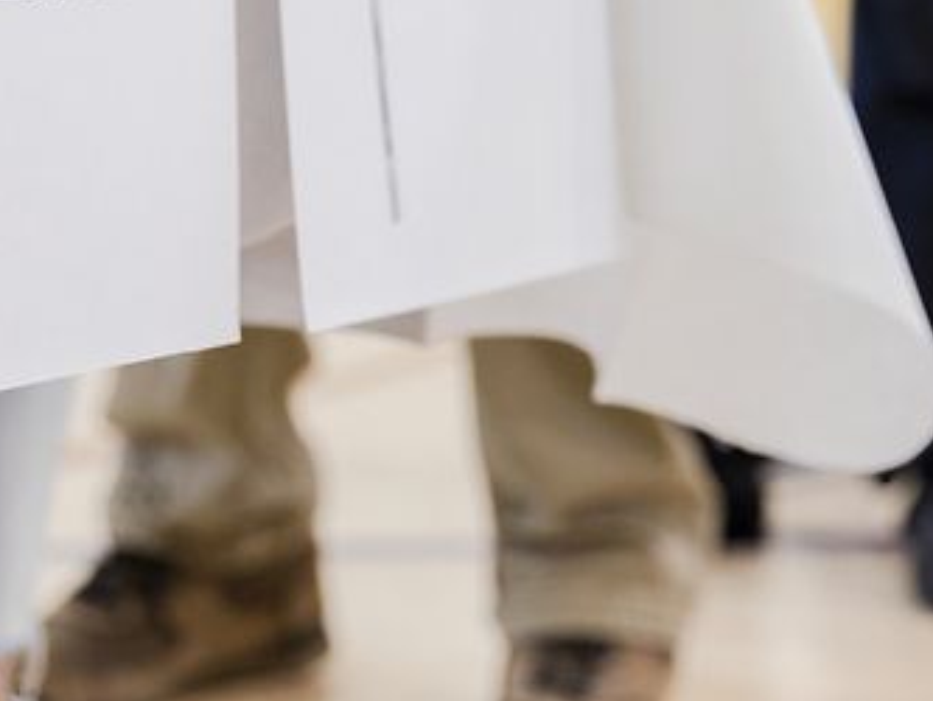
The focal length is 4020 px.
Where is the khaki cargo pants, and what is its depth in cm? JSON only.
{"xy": [528, 393], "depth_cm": 296.6}
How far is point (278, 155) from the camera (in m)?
2.25
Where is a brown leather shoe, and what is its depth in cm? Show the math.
Position in the image: (172, 635)
Edge pixels: (46, 674), (320, 595)
Size in pixels = sqrt((320 - 46)^2 + (674 - 595)^2) = 285 px
Actual size ≈ 21.9 cm
Distance from the camera = focal length * actual size / size in pixels = 4020 * 21.9 / 285 = 308.9 cm
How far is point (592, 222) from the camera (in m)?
2.40
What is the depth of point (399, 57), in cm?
224.9
